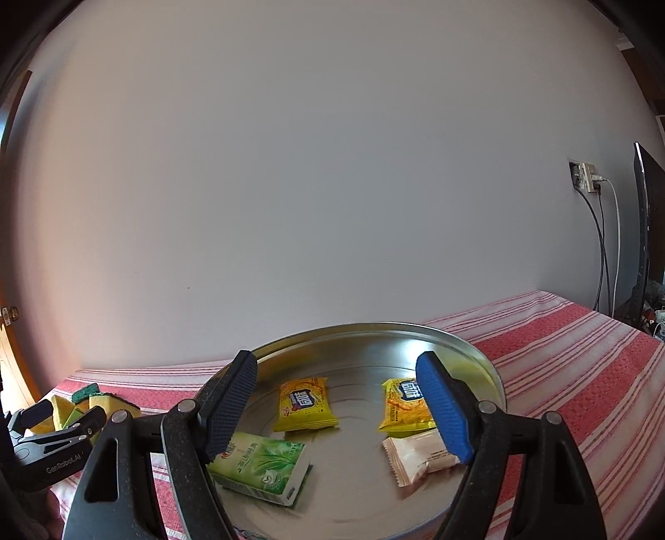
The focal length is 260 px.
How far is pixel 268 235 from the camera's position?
0.38 metres

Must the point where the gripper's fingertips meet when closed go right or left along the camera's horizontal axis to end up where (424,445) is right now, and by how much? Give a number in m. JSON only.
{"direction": "right", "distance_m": 0.065}

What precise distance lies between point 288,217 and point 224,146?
0.541ft

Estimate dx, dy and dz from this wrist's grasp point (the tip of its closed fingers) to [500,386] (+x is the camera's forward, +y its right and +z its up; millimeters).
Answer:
(10, 113, -33)

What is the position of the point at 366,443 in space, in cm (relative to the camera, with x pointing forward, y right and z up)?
(19.8, 2.9, -14.2)

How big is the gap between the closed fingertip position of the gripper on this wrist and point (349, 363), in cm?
19.7

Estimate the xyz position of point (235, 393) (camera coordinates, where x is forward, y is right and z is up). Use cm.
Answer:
(8.3, -3.6, -3.9)

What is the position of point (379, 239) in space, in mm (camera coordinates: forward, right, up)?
(395, 71, 73)

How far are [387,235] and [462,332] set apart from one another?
7.71 inches

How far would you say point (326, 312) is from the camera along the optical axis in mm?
416

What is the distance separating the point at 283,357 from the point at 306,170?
272 millimetres

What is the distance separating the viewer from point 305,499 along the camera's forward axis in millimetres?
144

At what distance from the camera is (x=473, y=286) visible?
1.404 ft

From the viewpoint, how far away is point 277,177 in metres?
0.36

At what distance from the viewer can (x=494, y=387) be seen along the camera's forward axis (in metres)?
0.15

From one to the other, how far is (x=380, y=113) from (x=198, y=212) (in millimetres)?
338

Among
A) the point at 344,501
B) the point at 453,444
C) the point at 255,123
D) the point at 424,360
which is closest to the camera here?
the point at 453,444

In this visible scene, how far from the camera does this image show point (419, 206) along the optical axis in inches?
15.25

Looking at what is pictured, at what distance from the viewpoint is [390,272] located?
0.41m

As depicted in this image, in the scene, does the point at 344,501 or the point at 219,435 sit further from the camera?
the point at 344,501

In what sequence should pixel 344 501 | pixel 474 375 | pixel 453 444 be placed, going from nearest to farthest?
1. pixel 453 444
2. pixel 344 501
3. pixel 474 375

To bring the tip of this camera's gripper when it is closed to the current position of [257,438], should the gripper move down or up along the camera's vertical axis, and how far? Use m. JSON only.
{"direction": "down", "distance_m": 0.093}

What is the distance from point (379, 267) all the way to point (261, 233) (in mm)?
194

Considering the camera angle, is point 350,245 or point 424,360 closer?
point 424,360

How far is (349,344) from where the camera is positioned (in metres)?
0.31

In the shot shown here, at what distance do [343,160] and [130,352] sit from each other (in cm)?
56.8

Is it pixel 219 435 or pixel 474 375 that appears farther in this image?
pixel 474 375
